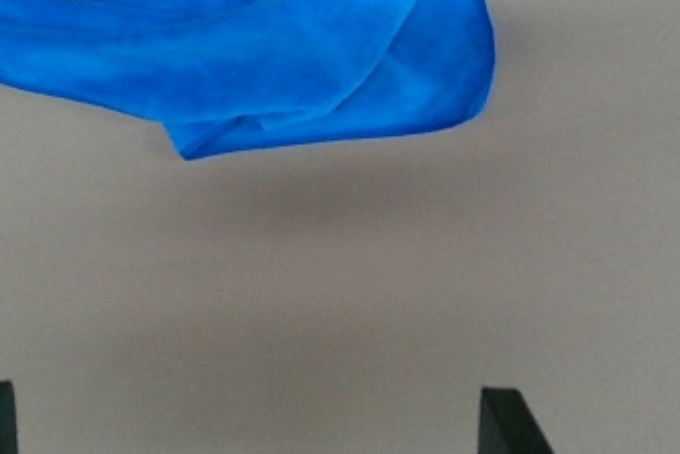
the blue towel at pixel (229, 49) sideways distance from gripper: Left: 29mm.
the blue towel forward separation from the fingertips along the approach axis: 275mm.
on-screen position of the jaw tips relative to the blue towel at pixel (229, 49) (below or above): Below.
